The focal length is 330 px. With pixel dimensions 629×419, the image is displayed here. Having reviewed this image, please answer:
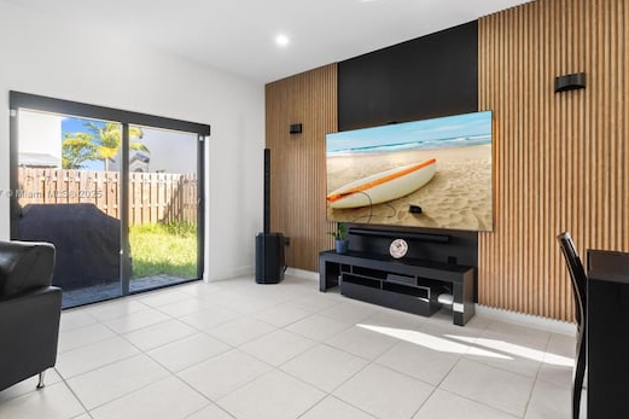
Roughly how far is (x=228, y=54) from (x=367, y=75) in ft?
6.12

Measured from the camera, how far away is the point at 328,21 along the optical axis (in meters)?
3.47

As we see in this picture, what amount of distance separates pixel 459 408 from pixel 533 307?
1697mm

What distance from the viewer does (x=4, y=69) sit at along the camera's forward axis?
128 inches

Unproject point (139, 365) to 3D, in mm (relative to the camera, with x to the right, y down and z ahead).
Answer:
(-1287, 1146, 2606)

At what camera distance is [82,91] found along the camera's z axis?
3.73 metres

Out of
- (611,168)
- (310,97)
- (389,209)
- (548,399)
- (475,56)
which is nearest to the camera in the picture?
(548,399)

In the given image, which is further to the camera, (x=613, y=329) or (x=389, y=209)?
(x=389, y=209)

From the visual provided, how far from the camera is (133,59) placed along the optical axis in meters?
4.09

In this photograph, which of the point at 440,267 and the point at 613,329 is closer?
the point at 613,329

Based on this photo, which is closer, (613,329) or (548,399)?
(613,329)

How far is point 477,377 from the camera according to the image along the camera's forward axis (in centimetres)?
233

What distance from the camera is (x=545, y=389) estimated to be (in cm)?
215

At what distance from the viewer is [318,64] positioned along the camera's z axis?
470cm

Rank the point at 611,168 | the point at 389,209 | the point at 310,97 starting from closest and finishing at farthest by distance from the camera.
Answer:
the point at 611,168 → the point at 389,209 → the point at 310,97

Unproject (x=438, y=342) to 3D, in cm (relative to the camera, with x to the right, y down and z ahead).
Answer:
(109, 115, 290)

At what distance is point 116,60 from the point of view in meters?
3.97

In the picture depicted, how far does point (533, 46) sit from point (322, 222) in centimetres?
324

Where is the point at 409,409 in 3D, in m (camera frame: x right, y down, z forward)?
(0.57, 1.18, 2.00)

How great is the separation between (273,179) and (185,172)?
1343 mm

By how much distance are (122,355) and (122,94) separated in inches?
115

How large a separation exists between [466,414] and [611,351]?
87 cm

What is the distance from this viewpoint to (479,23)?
332cm
